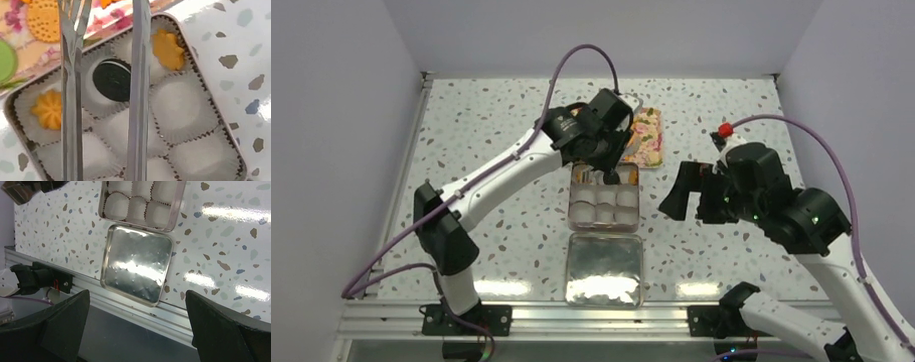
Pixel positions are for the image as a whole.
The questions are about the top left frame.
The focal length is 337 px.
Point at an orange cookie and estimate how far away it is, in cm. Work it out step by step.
Location: (48, 108)
Edges: (46, 90), (46, 128)
Size in the image = 128 - 90 = 38 px
Actual size ≈ 3.9 cm
Distance = focal length · actual size / size in the image = 337 · 3.9 / 38 = 34.6 cm
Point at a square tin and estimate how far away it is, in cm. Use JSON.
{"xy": [206, 163], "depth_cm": 36.6}
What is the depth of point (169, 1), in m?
0.335
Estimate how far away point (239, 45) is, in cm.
35.3
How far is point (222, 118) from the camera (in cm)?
31.3
